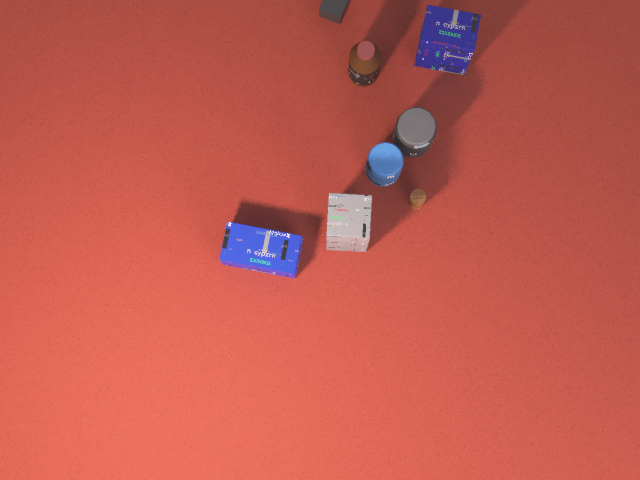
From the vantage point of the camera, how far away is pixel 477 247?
92.26 inches

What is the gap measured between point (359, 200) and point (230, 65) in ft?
1.352

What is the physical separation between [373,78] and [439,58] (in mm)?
124

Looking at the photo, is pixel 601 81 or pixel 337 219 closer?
pixel 337 219

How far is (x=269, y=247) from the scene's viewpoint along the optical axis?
2264 millimetres

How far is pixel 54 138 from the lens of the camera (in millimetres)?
2371

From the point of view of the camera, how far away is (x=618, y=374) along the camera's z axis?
7.591 ft

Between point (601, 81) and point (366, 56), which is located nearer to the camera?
point (366, 56)

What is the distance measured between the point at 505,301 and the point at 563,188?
0.231m

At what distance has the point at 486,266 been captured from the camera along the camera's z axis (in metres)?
2.339

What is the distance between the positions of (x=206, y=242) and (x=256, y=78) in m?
0.313

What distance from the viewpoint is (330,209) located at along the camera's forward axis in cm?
215.4

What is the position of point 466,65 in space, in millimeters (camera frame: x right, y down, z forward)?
(259, -309, 2318)

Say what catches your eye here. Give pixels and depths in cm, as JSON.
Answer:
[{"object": "box", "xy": [261, 249], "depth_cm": 226.4}]

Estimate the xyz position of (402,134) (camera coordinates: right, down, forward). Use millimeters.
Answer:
(142, -182, 2259)

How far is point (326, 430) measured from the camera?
2302 millimetres

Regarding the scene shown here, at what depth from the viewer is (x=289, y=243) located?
2.265 metres
